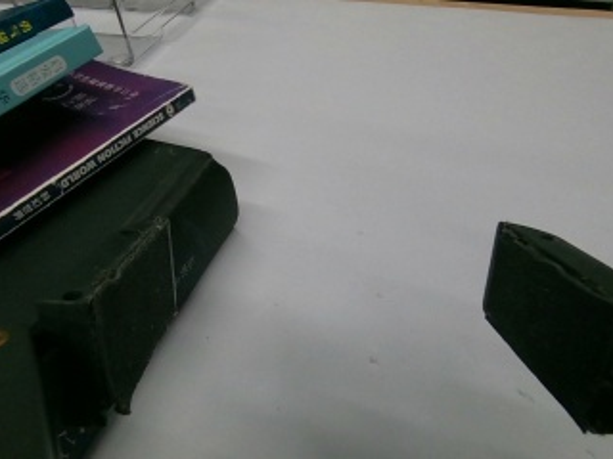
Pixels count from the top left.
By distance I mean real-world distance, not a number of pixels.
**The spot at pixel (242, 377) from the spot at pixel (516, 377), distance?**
Approx. 87 mm.

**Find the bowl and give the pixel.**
I don't see a bowl.

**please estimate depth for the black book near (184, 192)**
Approx. 141 mm.

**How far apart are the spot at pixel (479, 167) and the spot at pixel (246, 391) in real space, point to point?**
Approx. 151 mm.

